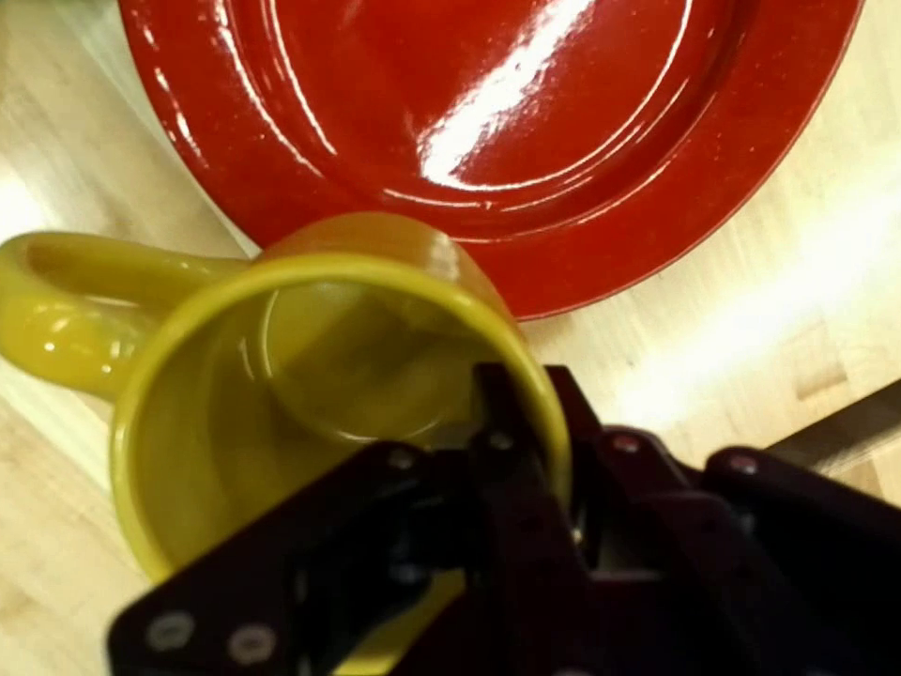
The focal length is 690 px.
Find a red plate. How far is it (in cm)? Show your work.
Pixel: (570, 128)
Endpoints: (184, 159), (779, 159)
Size in the image = 779 - 184 = 595 px
Actual size ≈ 23.0 cm
Depth = focal length * actual size / size in the image = 690 * 23.0 / 595 = 26.7 cm
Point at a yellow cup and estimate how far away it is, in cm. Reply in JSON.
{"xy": [282, 358], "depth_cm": 21.0}
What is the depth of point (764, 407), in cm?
36.1
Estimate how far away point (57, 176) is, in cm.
27.2
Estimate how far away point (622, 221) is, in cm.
28.8
